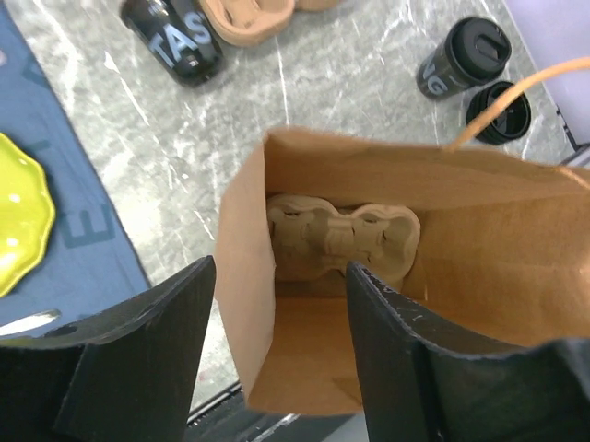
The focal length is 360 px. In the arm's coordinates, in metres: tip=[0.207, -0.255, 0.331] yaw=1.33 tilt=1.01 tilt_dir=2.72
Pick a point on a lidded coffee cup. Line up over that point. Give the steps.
Lidded coffee cup: pixel (466, 59)
Going straight down, the gripper lands at: (220, 262)
Error right in the picture ≈ 0.275 m
Error up in the picture ≈ 0.251 m
Picture right, in the arm's axes = (cos(yaw), sin(yaw)) = (cos(1.33), sin(1.33)) = (0.238, 0.971)
Picture up, in the arm's axes = (-sin(yaw), cos(yaw)) = (-0.971, 0.238)
Move = error right × picture right + error up × picture up = 0.275 × (0.238, 0.971) + 0.251 × (-0.971, 0.238) = (-0.178, 0.327) m
Target = tip + move = (0.207, -0.255) + (-0.178, 0.327) = (0.029, 0.072) m
Distance to move = √((-0.178)² + 0.327²) = 0.372 m
Lined up to begin with (within 0.02 m)? 0.372 ≥ 0.02, so no
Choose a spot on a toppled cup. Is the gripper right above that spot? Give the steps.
Toppled cup: pixel (183, 41)
Going straight down, the gripper lands at: (220, 262)
Error right in the picture ≈ -0.055 m
Error up in the picture ≈ 0.237 m
Picture right, in the arm's axes = (cos(yaw), sin(yaw)) = (cos(1.33), sin(1.33)) = (0.238, 0.971)
Picture up, in the arm's axes = (-sin(yaw), cos(yaw)) = (-0.971, 0.238)
Move = error right × picture right + error up × picture up = -0.055 × (0.238, 0.971) + 0.237 × (-0.971, 0.238) = (-0.243, 0.003) m
Target = tip + move = (0.207, -0.255) + (-0.243, 0.003) = (-0.036, -0.252) m
Distance to move = √((-0.243)² + 0.003²) = 0.243 m
Lined up (within 0.02 m)? 0.243 ≥ 0.02, so no
